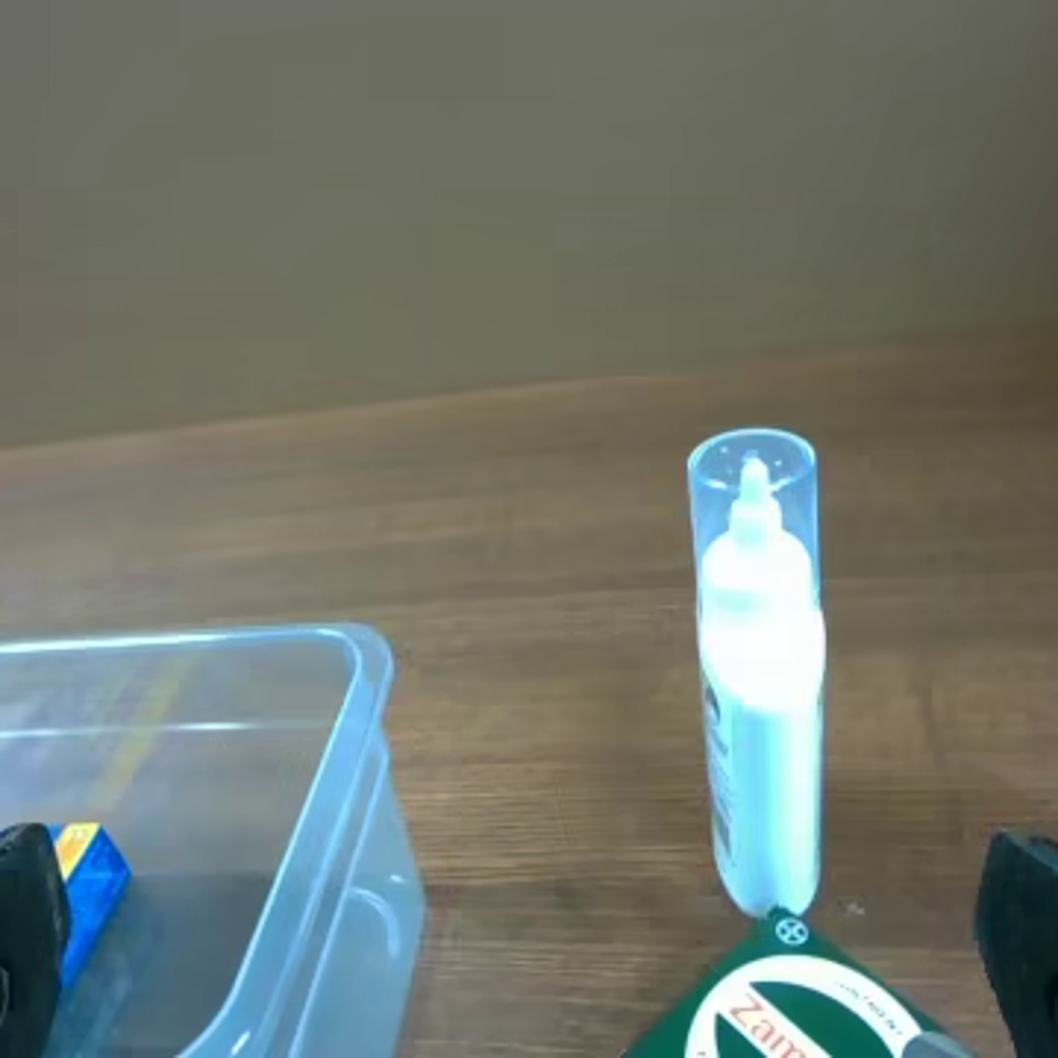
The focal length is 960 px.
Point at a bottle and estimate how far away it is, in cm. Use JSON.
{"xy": [753, 465], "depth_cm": 21.2}
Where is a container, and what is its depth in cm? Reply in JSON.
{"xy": [192, 739], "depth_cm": 29.8}
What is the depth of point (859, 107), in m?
0.51
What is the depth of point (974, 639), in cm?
35.5
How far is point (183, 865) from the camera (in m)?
0.33
